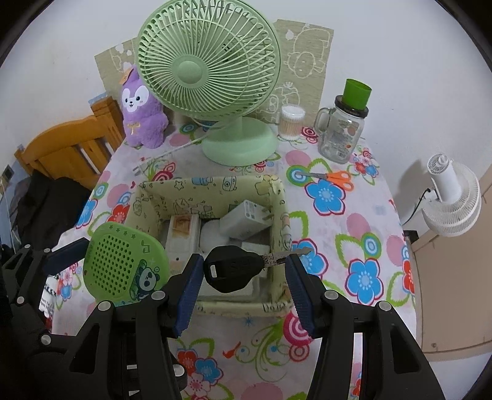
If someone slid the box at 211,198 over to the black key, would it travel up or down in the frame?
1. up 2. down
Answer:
2
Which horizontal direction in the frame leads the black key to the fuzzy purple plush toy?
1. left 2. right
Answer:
1
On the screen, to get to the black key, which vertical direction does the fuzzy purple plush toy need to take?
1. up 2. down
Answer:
2
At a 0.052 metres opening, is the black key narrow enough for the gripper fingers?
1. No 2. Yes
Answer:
2
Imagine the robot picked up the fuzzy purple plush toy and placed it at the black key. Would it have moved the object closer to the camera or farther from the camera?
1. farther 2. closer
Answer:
2
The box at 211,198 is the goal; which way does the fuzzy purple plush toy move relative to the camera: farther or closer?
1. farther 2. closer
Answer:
2
